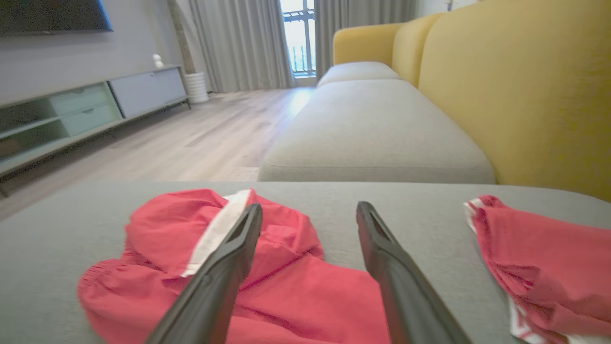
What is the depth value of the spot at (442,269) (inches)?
around 8.9 in
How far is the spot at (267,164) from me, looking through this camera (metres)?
around 0.590 m
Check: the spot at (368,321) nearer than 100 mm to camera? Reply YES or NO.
NO
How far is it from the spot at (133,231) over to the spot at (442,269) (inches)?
around 12.6 in
